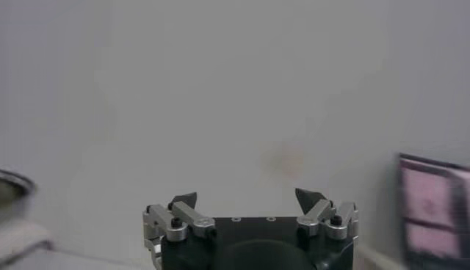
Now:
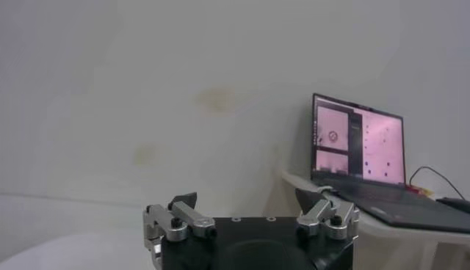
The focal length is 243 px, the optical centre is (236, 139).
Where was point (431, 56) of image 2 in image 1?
out of view
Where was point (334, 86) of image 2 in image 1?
[423, 143]
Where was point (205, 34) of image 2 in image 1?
[272, 95]
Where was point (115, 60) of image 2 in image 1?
[185, 124]
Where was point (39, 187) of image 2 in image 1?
[108, 249]
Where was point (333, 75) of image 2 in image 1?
[421, 130]
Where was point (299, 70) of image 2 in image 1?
[378, 126]
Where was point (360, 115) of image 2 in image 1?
[465, 179]
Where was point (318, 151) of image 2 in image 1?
[412, 226]
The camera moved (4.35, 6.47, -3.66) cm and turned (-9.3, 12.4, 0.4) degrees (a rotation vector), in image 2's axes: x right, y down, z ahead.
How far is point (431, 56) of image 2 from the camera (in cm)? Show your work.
Same point in image 1: out of view, so can't triangulate
Depth by eye: about 88.8 cm
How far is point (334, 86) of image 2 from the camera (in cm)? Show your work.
Same point in image 1: (423, 143)
Lens distortion: small
With the camera's turn undone = (423, 143) rotated by (9.3, -12.4, -0.4) degrees = (351, 104)
Shift in y = 104 - 86 = 18 px
Pixels from centre = 104 - 139 = -35 px
Depth = (focal length * move down - pixels from centre * move ahead) / shift = (243 * 6.47 - (-35) * (-3.66)) / 18 = (1572.21 - 128.1) / 18 = 1444.11 / 18 = 80.2 cm
